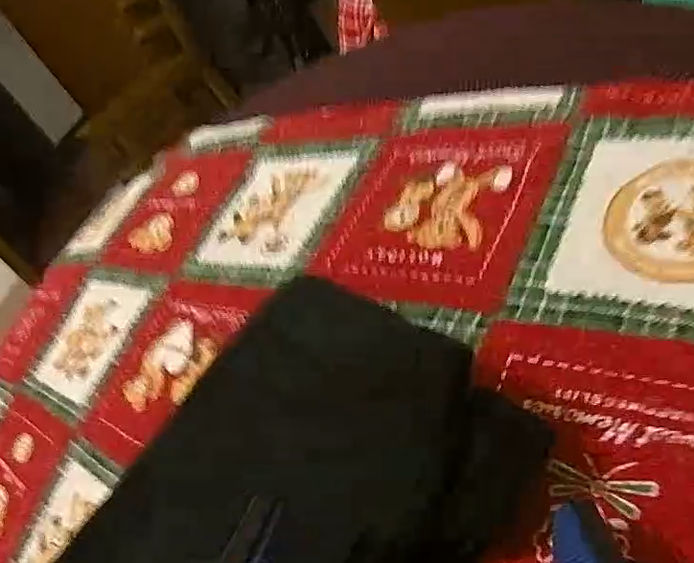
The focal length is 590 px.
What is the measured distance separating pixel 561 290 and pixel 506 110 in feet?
0.37

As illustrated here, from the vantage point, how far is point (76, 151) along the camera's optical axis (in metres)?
3.23

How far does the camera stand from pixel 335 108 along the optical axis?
34.4 centimetres

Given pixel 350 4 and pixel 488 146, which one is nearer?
pixel 488 146

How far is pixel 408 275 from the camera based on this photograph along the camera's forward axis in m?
0.22

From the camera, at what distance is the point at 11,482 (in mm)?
274

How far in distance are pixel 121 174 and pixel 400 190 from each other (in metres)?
1.67

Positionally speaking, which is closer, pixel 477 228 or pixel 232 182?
pixel 477 228

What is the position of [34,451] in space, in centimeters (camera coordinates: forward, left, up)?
(28.0, 17.4, -8.6)

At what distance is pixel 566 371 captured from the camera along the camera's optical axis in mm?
155

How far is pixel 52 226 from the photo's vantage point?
2.45 m

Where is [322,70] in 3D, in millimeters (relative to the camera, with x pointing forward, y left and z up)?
(406, 20, 152)

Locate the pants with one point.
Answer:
[336, 407]

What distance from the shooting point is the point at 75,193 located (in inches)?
102.25

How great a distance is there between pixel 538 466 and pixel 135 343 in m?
0.22

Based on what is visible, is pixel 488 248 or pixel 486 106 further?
pixel 486 106

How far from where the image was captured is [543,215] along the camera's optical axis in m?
0.20

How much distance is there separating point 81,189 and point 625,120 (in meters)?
2.78
